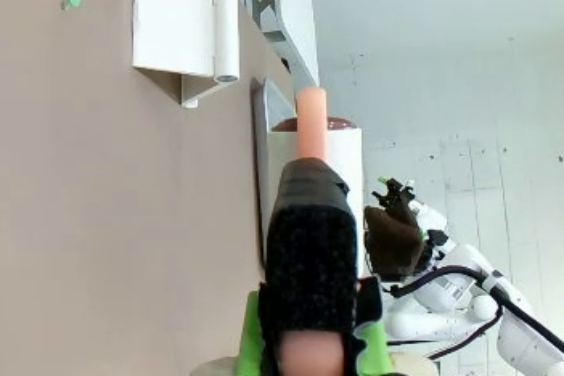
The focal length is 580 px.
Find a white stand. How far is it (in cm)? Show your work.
Position in the image: (182, 21)
Endpoints: (134, 40), (239, 43)
Apparent size = sqrt((239 - 134)**2 + (43 - 40)**2) = 105 px
True size ~ 10.7 cm
Distance = focal length * true size / apparent size = 580 * 10.7 / 105 = 59.1 cm
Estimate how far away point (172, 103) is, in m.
0.651
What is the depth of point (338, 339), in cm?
11.0
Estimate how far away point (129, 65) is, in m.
0.546
